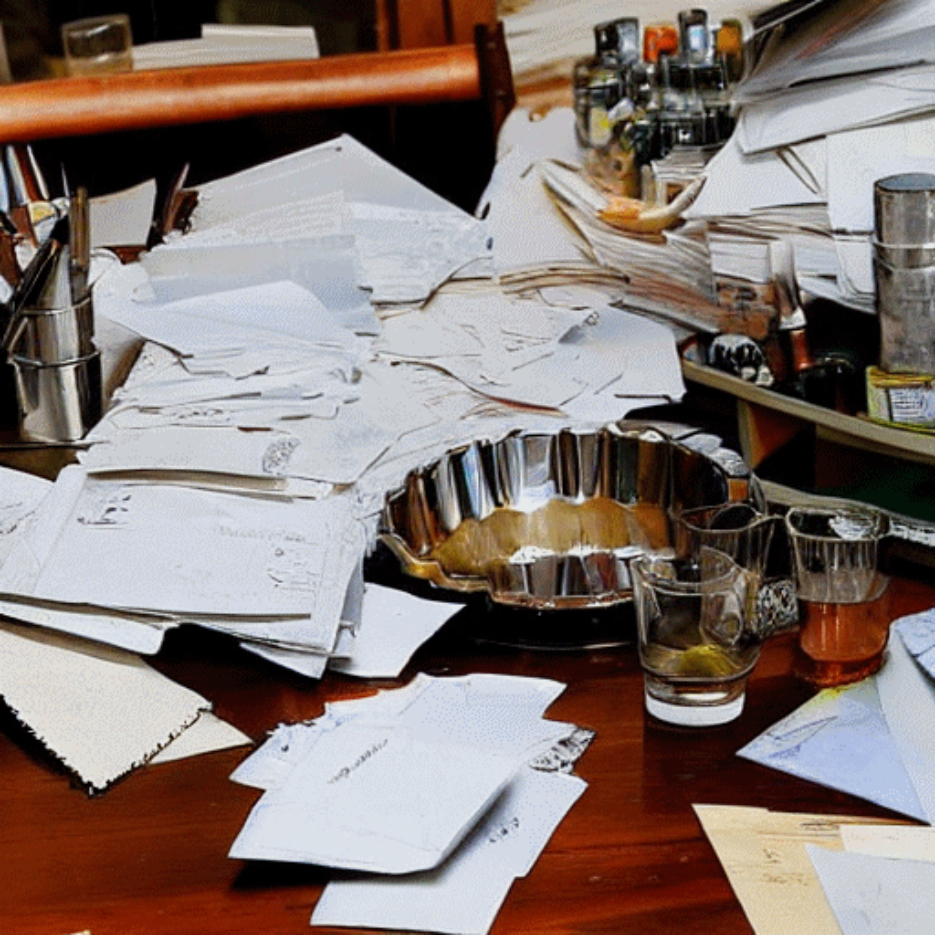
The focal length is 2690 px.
the pile of paper at [229, 46] further than 620cm from cam
Return a boolean.
Answer: false
Looking at this photo, what's the depth of the drinking glass at [839, 592] (cm)? Leave out the unit.
Answer: 154
If you stretched a string from the white sheet of paper at [420, 713] straight to the glass mug with handle at [694, 634], how long would it be (cm)? Leave out the unit.
Answer: 16
